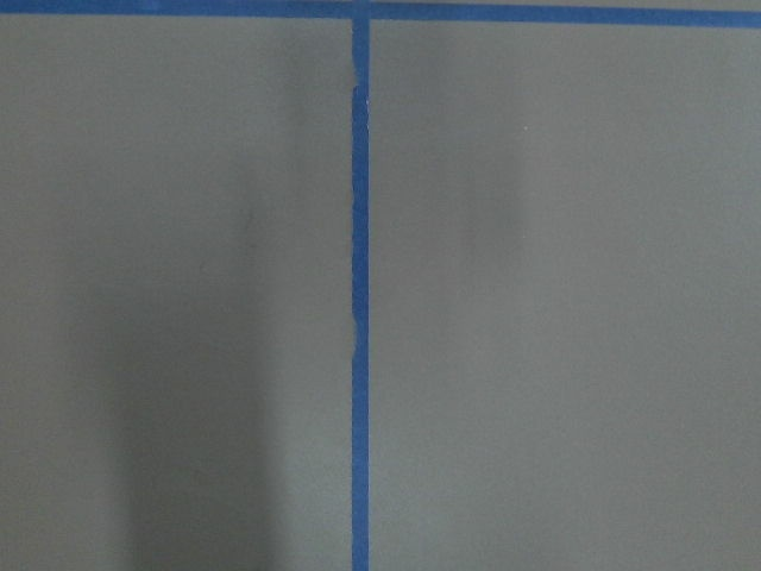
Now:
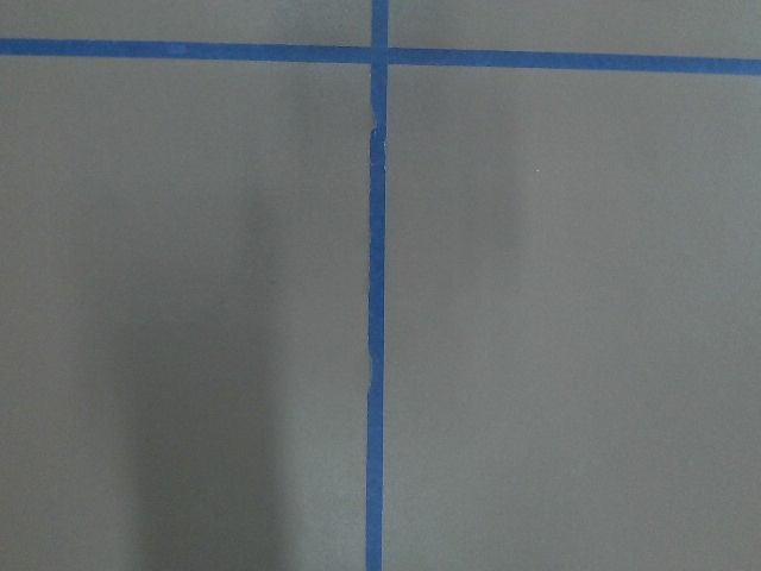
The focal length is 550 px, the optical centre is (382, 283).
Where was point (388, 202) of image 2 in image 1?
[371, 163]
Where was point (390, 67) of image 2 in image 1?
[372, 22]
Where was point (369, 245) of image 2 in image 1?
[352, 207]
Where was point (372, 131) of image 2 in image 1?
[355, 89]
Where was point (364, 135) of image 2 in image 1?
[346, 93]
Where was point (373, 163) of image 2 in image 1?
[356, 122]
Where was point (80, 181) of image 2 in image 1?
[53, 143]
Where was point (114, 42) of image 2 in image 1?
out of view
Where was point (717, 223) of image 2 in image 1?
[710, 181]
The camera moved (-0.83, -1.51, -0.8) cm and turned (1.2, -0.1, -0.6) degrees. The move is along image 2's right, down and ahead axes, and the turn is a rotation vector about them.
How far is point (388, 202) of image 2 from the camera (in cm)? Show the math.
Match in image 1: (371, 163)
Lens distortion: small
Corrected for the turn = (371, 163) rotated by (-1.2, 0.1, 0.6) degrees = (373, 175)
Disparity in y = 175 - 202 = -27 px
Pixels from centre = 175 - 283 = -108 px
Depth = (focal length * move down - pixels from centre * move ahead) / disparity = (550 * (-1.51) - (-108) * (-0.8)) / (-27) = (-830.5 - 86.4) / (-27) = -916.9 / (-27) = 34.0 cm
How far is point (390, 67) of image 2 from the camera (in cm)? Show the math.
Match in image 1: (372, 22)
Lens distortion: small
Corrected for the turn = (372, 22) rotated by (-1.2, 0.1, 0.6) degrees = (376, 36)
Disparity in y = 36 - 67 = -31 px
Pixels from centre = 36 - 283 = -247 px
Depth = (focal length * move down - pixels from centre * move ahead) / disparity = (550 * (-1.51) - (-247) * (-0.8)) / (-31) = (-830.5 - 197.6) / (-31) = -1028.1 / (-31) = 33.2 cm
